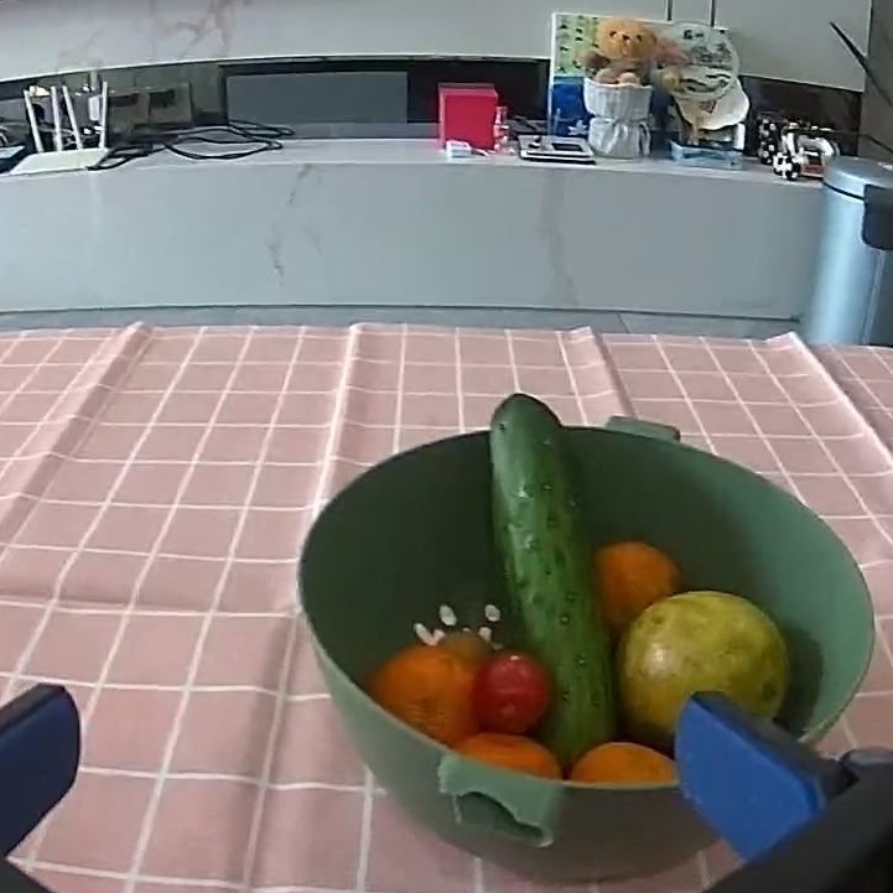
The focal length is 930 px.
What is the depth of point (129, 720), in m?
0.34
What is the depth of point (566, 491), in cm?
33.9
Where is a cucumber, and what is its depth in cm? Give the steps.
Position in the image: (535, 509)
Edge pixels: (508, 590), (592, 573)
Apparent size = sqrt((592 - 508)^2 + (590 - 573)^2) = 86 px
True size: about 3.1 cm
Depth = focal length * true size / apparent size = 930 * 3.1 / 86 = 33.5 cm
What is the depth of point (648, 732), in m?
0.30
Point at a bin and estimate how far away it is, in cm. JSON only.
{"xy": [879, 213], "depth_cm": 138.0}
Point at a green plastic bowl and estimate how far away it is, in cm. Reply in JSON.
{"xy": [398, 549], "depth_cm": 36.4}
